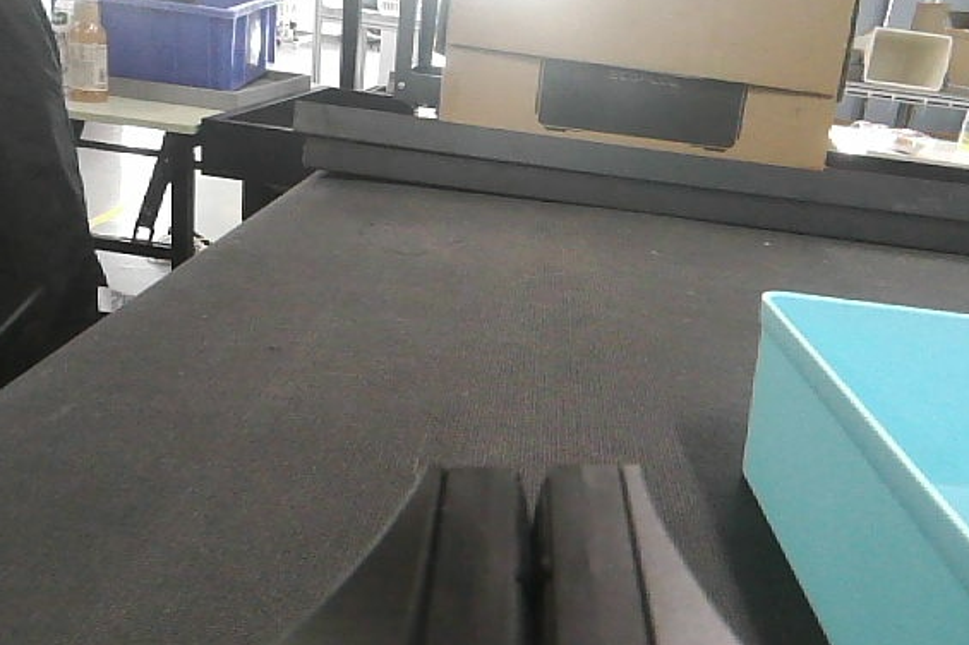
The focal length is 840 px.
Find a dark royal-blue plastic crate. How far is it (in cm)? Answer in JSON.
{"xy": [167, 36], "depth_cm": 145.8}
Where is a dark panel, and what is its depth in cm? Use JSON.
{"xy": [642, 103], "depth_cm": 96.8}
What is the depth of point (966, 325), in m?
0.441
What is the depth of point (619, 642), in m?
0.075
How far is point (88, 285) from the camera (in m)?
0.956
